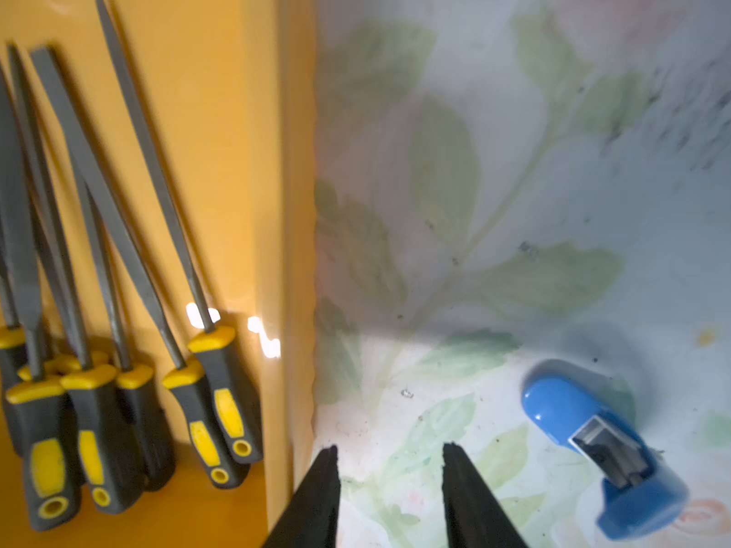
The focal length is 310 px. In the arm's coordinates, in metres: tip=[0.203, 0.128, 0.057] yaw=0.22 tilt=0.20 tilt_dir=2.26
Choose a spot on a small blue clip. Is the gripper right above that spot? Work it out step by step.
Small blue clip: at (645, 492)
Going straight down, the gripper lands at: (393, 373)
Gap right in the picture ≈ 0.084 m
Gap up in the picture ≈ -0.011 m
Picture right, in the arm's axes = (cos(yaw), sin(yaw)) = (cos(0.22), sin(0.22)) = (0.976, 0.218)
Picture up, in the arm's axes = (-sin(yaw), cos(yaw)) = (-0.218, 0.976)
Move = gap right × picture right + gap up × picture up = 0.084 × (0.976, 0.218) + (-0.011) × (-0.218, 0.976) = (0.084, 0.008) m
New position = tip + move = (0.203, 0.128) + (0.084, 0.008) = (0.287, 0.136) m
Length of the move = √(0.084² + 0.008²) = 0.084 m
Lined up (within 0.02 m)? 0.084 ≥ 0.02, so no
